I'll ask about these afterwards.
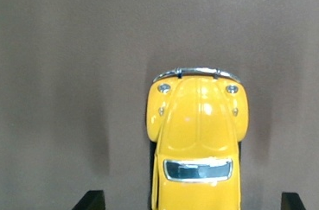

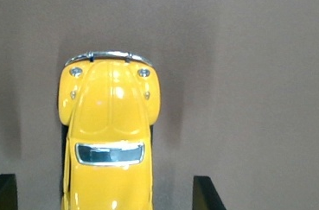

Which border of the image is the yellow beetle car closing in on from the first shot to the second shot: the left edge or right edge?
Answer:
Left edge.
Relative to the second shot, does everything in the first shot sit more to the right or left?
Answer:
Right.
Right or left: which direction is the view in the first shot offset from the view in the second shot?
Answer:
Left.
